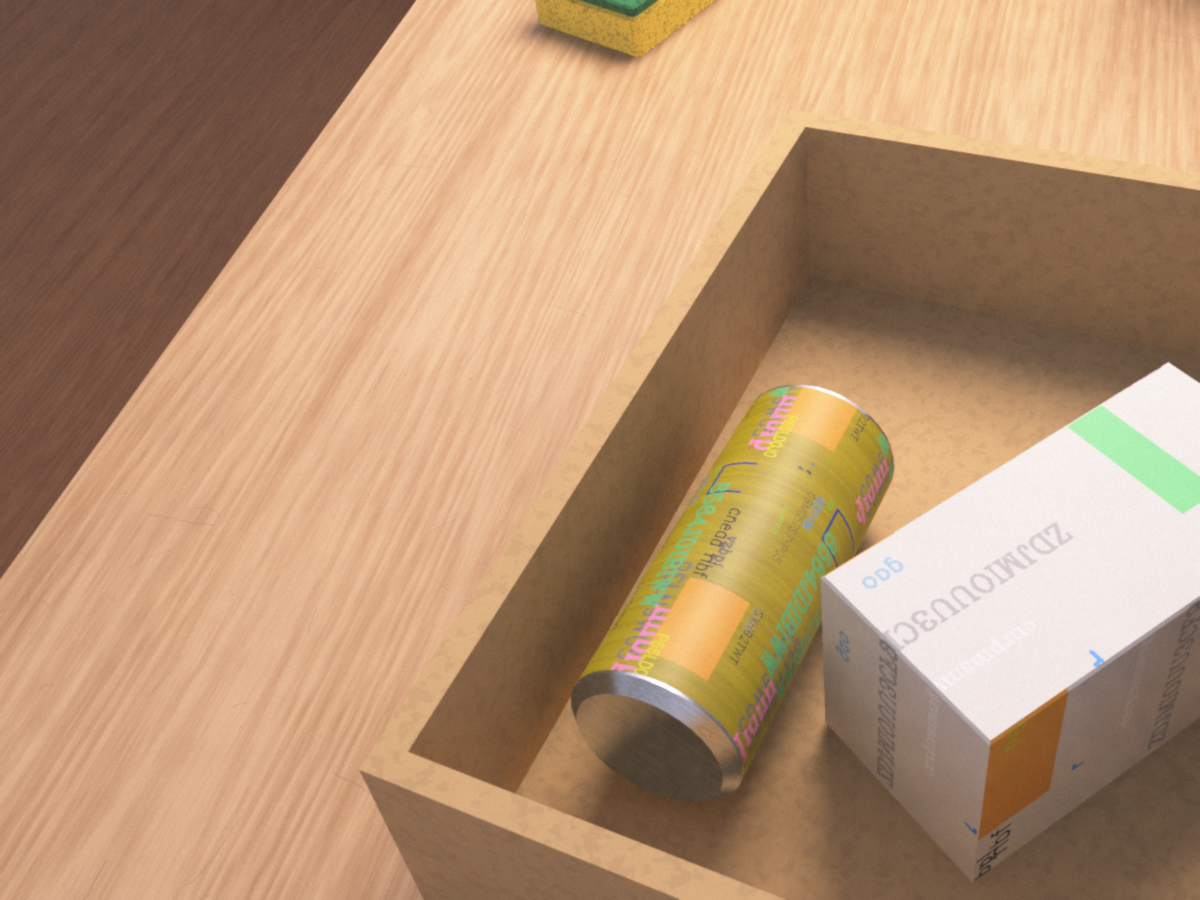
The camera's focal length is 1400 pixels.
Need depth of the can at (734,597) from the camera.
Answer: Approx. 15.4 in.
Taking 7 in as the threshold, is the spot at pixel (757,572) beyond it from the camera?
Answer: Yep.
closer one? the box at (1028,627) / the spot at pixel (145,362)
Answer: The box at (1028,627).
